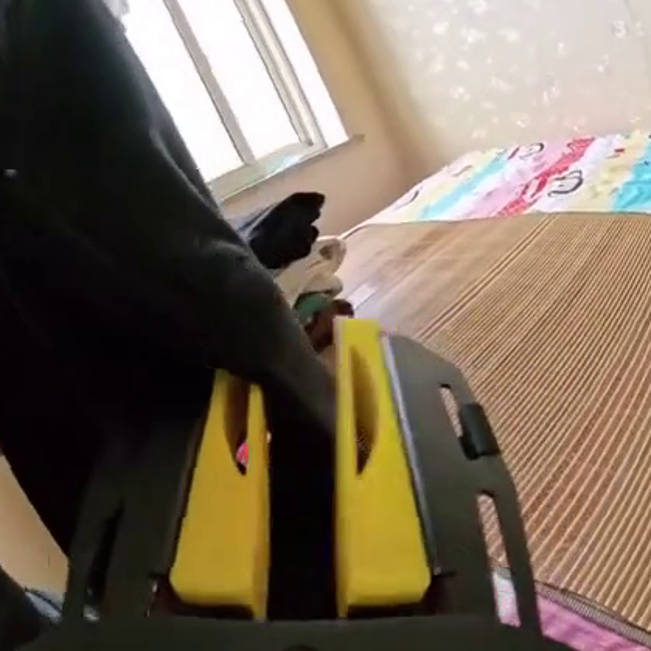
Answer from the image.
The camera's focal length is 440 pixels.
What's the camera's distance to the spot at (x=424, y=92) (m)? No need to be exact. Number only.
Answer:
1.8
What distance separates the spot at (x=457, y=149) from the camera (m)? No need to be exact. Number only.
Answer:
1.8
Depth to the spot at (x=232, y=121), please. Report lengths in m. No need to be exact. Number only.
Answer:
1.9
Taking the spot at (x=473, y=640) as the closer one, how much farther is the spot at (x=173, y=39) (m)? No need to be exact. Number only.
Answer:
1.6
